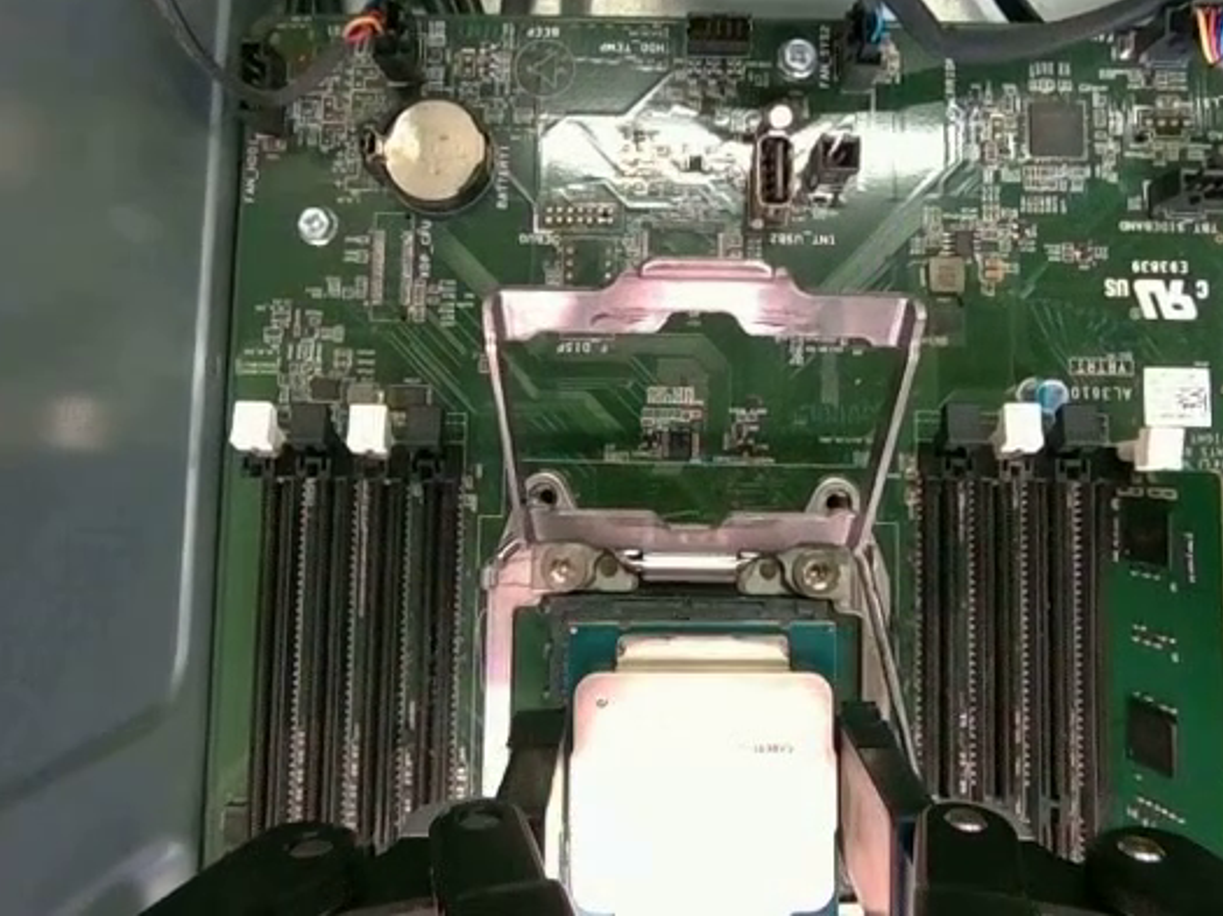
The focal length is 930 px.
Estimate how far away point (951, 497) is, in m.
0.174
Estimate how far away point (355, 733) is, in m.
0.172
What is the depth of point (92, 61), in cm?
14.0
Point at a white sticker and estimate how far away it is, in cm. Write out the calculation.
Position in the image: (1177, 392)
Endpoints: (1144, 397), (1210, 397)
Size in the image = 1210 - 1144 = 66 px
Physical size ≈ 1.3 cm
Depth = focal length * physical size / size in the image = 930 * 1.3 / 66 = 18.3 cm
